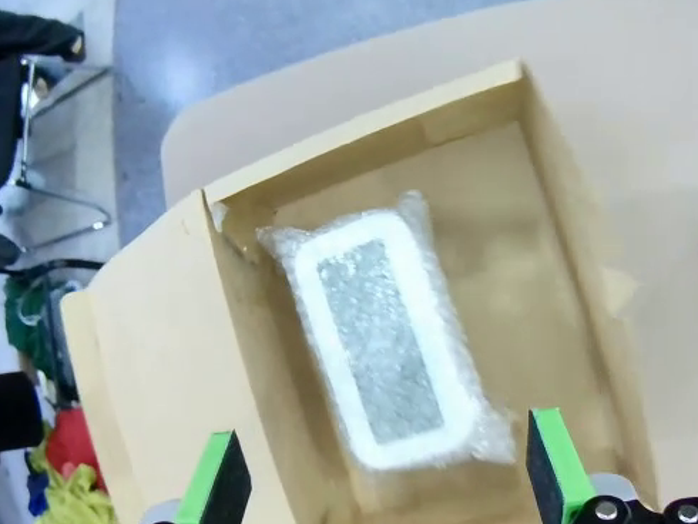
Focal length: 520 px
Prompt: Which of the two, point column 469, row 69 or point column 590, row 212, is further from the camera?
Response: Point column 469, row 69.

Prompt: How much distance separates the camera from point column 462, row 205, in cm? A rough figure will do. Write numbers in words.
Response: Thirty-two centimetres.

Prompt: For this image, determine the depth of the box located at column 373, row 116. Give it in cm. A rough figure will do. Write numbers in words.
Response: Twenty-five centimetres.

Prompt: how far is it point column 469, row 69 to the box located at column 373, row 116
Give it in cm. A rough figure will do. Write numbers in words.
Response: Twelve centimetres.

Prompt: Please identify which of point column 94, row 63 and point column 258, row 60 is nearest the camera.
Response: Point column 258, row 60.

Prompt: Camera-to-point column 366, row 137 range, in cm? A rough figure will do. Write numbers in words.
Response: Twenty-six centimetres.

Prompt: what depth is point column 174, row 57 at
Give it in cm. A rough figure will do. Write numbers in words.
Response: One hundred fifty-three centimetres.

